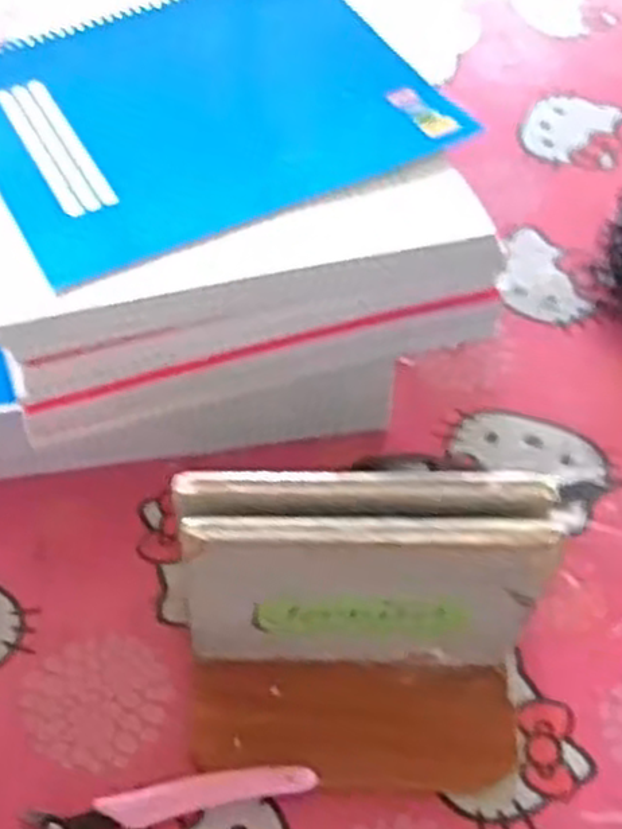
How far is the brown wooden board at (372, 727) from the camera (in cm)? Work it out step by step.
Opposite edges: (191, 723), (516, 733)
Real size: about 14.8 cm
Size in pixels = sqrt((516 - 191)^2 + (733 - 723)^2) = 325 px
Focal length: about 980 px
Distance = focal length * real size / size in pixels = 980 * 14.8 / 325 = 44.6 cm
